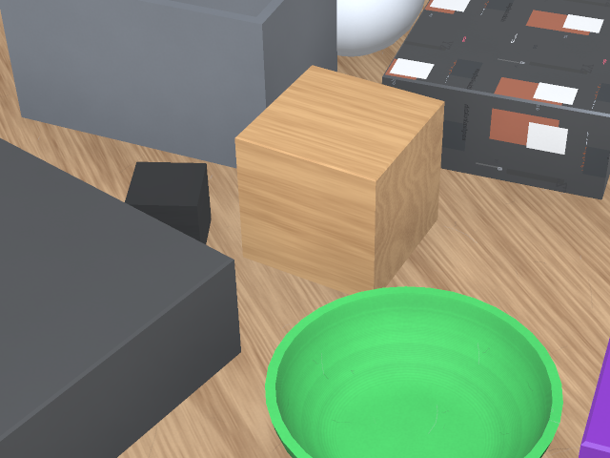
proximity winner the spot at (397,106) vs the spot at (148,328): The spot at (148,328)
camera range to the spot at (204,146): 0.48 m
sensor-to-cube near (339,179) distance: 0.39 m
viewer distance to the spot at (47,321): 0.35 m
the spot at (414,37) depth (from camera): 0.48 m
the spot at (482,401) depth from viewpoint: 0.37 m
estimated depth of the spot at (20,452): 0.32 m
